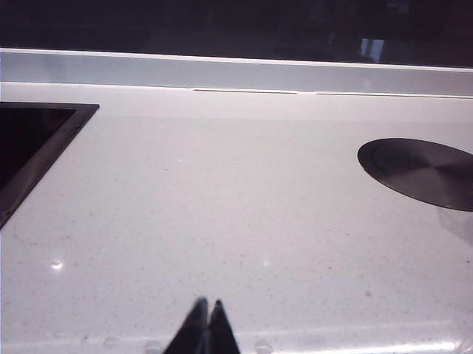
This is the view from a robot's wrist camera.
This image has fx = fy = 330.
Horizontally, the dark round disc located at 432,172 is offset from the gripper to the right.
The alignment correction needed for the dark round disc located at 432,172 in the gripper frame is 21.9 centimetres to the right and 9.9 centimetres down.
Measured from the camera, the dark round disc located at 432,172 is 37.8 centimetres away.
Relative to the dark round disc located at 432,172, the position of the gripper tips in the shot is lower.
